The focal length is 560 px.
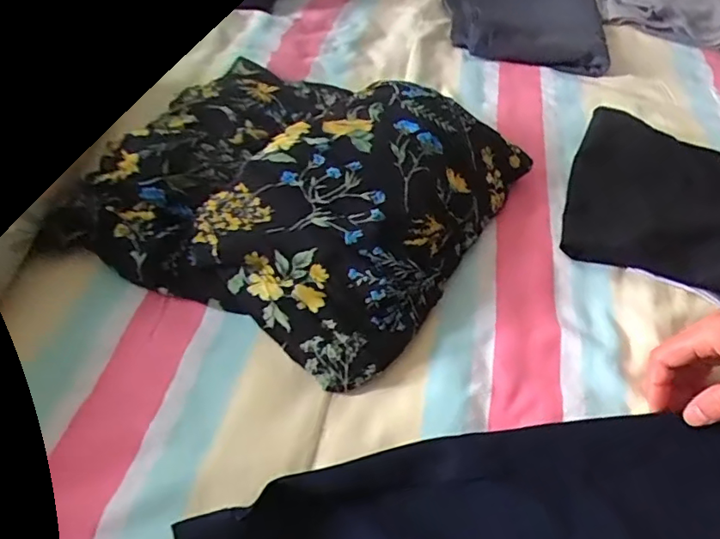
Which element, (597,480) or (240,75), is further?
(240,75)

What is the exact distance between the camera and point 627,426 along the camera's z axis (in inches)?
15.80

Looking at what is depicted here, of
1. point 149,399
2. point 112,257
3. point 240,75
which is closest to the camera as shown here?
point 149,399

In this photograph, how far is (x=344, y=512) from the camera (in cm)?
34.2

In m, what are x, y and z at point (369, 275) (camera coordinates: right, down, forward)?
(0.007, 0.004, 0.427)

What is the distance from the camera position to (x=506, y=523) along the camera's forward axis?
0.344 m

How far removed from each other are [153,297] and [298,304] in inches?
4.80

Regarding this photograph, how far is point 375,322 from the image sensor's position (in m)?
0.426

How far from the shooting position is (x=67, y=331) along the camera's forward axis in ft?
1.568

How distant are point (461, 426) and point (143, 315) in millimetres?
249

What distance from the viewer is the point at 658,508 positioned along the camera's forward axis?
352mm

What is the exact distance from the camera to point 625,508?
1.156ft

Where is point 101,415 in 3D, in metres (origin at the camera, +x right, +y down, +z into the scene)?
(-0.181, 0.103, 0.395)

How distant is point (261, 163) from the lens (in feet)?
1.575

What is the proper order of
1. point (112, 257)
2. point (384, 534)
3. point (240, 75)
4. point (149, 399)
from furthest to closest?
point (240, 75)
point (112, 257)
point (149, 399)
point (384, 534)

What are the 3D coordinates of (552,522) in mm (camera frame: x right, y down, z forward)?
(118, 155, 346)

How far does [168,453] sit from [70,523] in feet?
0.229

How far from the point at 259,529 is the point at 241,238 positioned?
0.221 m

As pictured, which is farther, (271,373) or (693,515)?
(271,373)

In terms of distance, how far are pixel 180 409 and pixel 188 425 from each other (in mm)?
13

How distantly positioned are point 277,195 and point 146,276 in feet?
0.423

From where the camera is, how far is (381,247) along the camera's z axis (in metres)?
0.439

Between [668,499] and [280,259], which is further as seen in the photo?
[280,259]
